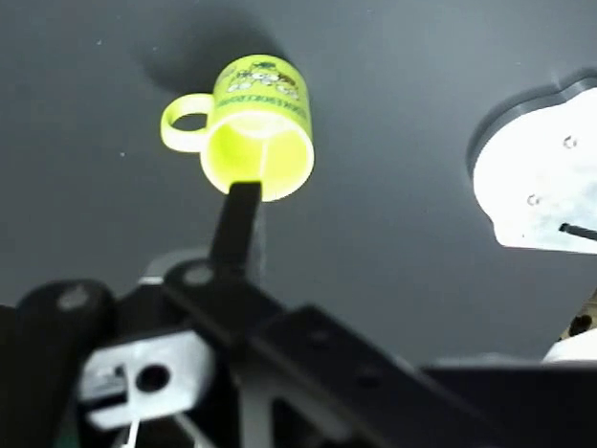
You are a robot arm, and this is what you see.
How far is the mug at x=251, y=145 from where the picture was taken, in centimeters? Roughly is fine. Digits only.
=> 57
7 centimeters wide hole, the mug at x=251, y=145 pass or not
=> No
